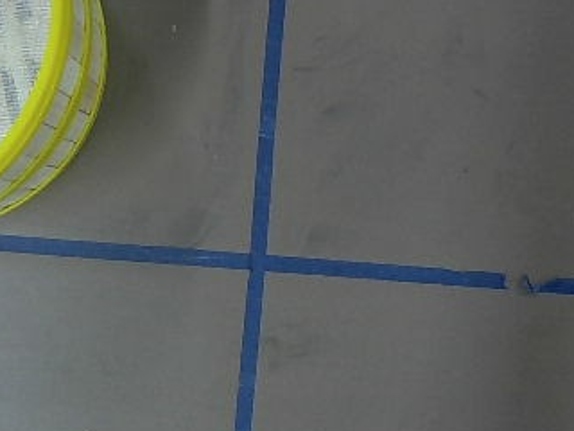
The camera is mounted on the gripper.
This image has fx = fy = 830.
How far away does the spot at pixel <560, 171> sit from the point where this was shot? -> 51.3 centimetres
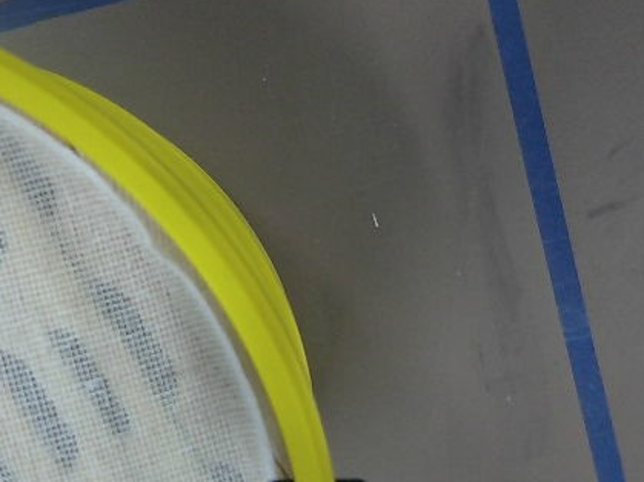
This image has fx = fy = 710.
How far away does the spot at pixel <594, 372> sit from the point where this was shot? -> 26.5 centimetres
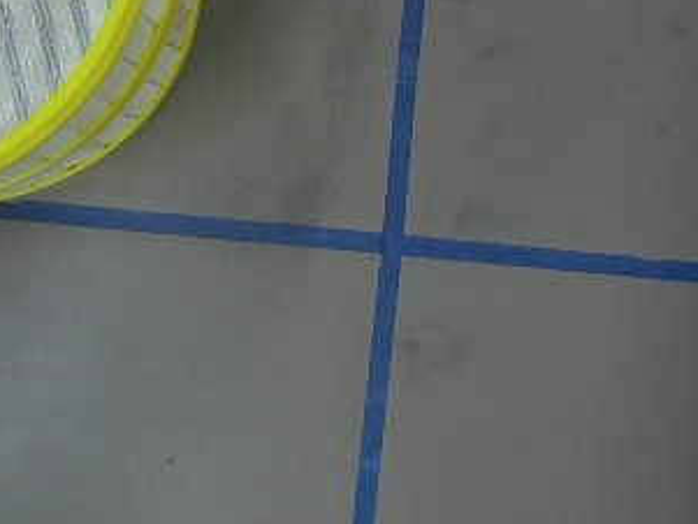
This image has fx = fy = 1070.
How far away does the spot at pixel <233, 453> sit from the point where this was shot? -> 51.3 centimetres
